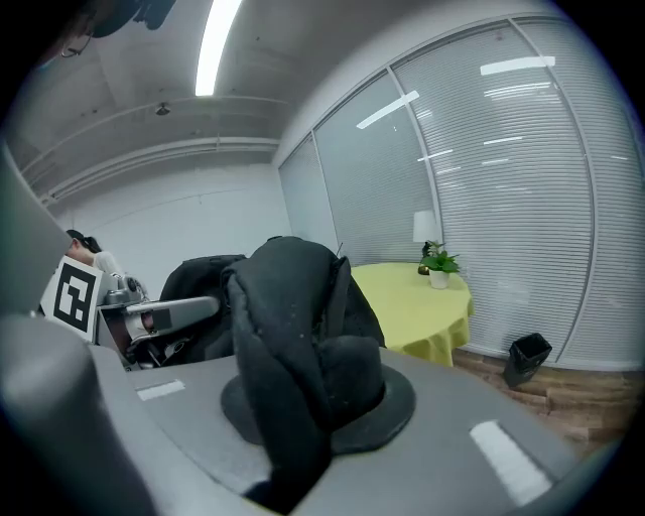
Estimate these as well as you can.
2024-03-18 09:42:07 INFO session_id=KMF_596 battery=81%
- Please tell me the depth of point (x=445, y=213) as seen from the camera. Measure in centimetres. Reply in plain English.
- Its depth is about 89.2 cm.
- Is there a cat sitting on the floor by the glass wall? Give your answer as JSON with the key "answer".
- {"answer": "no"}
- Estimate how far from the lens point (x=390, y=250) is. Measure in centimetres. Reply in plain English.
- Looks like 132.9 cm.
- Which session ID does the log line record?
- The session ID in the log line is KMF_596.
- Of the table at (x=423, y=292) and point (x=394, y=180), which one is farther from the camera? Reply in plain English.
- Farther: point (x=394, y=180)
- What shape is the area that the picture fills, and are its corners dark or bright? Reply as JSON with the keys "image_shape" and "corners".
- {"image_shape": "rounded, like a fisheye view", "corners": "dark"}
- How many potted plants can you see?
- Just one
